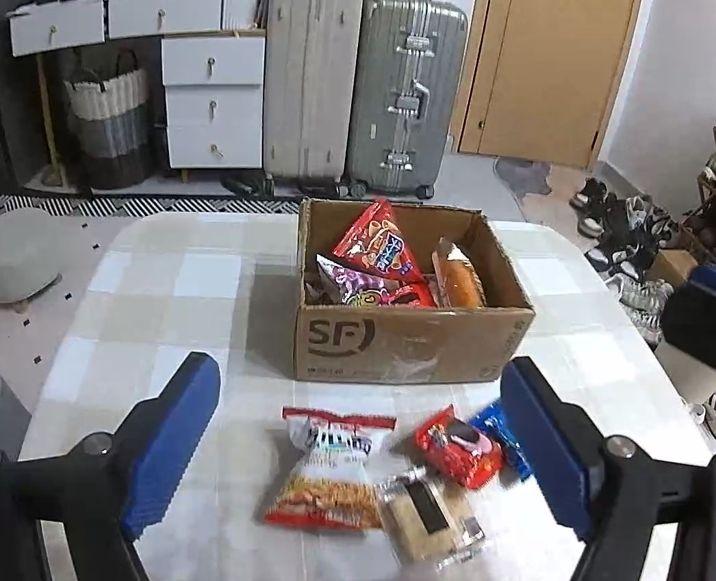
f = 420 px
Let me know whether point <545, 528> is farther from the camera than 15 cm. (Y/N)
Y
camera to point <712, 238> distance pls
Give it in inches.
53.9 in.
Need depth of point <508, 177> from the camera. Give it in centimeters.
It's roughly 210.1 cm from the lens.
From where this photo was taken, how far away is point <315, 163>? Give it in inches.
Depth: 63.0 in.
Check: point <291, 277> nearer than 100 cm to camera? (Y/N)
Y
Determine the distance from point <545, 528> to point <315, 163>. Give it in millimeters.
approx 1513 mm
